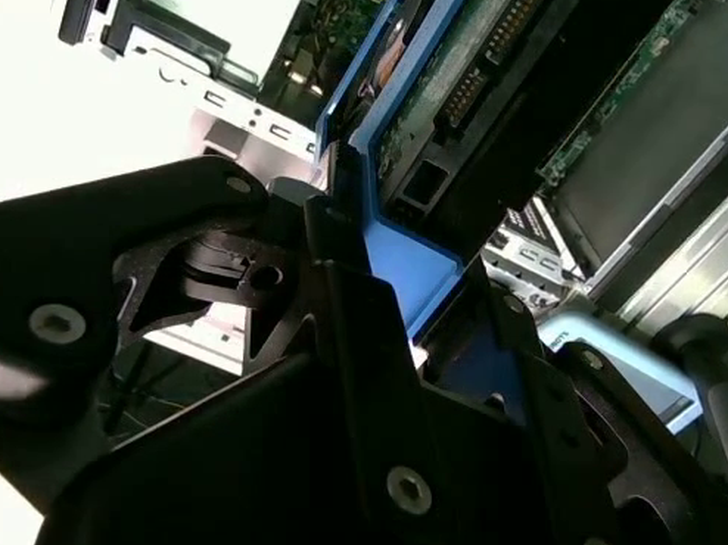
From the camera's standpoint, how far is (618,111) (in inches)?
17.91

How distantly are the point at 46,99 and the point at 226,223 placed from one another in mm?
466

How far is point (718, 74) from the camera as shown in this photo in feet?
1.143

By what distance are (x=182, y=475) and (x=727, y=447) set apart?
2.012 ft

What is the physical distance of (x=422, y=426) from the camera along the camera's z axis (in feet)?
0.252

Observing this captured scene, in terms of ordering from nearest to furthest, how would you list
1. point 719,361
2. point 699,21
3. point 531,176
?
point 531,176 → point 699,21 → point 719,361

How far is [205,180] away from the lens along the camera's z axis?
0.103m

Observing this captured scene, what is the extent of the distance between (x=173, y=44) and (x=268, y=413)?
264 mm

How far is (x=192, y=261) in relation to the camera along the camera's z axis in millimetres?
105

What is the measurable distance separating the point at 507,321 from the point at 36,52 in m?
0.481

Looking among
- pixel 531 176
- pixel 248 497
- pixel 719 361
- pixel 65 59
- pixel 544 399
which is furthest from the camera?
pixel 719 361

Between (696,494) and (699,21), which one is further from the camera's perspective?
(699,21)

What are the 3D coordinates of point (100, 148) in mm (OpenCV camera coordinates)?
(-230, -109, 500)

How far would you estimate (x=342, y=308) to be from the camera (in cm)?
8.9

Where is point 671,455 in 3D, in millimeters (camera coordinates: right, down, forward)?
(55, 33, 107)

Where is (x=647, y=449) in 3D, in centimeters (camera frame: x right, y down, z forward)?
(5.1, 3.2, 10.7)

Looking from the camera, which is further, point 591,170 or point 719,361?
point 719,361

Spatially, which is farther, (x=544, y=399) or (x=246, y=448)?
(x=544, y=399)

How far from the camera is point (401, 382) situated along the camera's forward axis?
8.2 cm

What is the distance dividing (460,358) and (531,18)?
7.1 cm

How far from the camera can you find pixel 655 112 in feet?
1.307

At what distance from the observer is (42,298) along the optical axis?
69 millimetres

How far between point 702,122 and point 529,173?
0.894 feet
